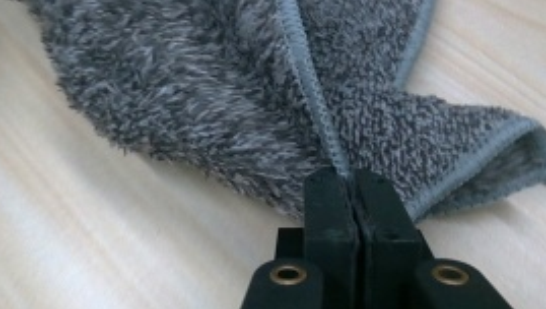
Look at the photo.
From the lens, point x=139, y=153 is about 0.165 meters away.
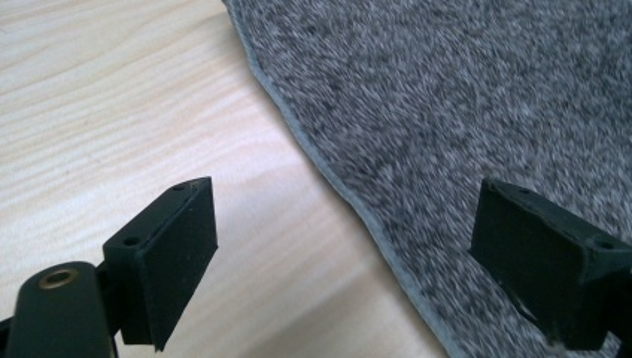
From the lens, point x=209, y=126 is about 0.161 meters away.
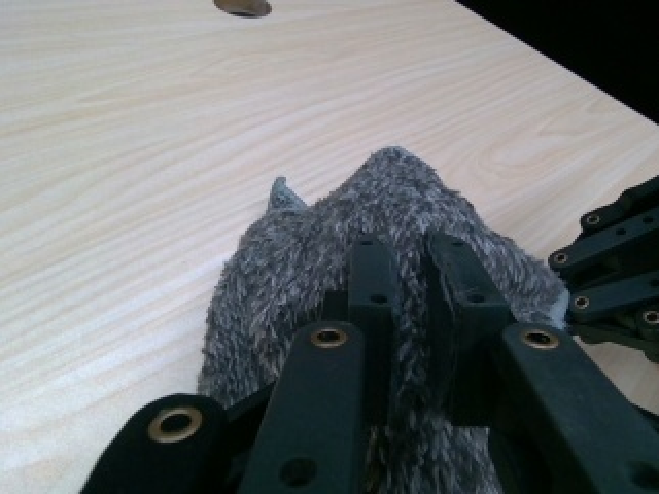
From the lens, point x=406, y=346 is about 0.094 meters away.
